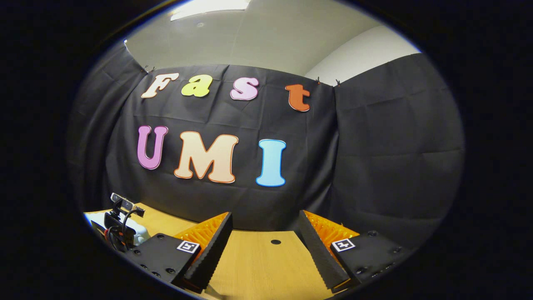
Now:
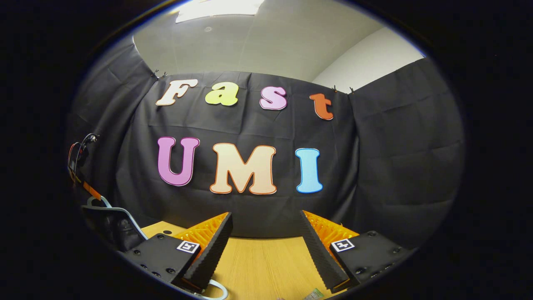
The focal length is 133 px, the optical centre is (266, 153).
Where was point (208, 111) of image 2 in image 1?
[182, 102]
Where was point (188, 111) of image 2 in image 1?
[165, 102]
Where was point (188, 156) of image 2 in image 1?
[158, 142]
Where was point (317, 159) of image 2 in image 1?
[282, 152]
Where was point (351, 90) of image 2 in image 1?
[337, 82]
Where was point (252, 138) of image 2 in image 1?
[217, 128]
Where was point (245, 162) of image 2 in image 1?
[206, 150]
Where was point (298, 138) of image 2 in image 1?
[265, 128]
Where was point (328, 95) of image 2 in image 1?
[308, 86]
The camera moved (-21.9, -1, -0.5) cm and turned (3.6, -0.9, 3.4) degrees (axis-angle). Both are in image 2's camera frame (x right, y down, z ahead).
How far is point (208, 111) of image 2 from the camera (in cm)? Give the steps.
Same point in image 1: (182, 102)
Lens distortion: too large to triangulate
Depth by eye: about 76.0 cm
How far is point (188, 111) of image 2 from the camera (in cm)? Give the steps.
Same point in image 1: (165, 102)
Lens distortion: too large to triangulate
Depth by eye: about 72.8 cm
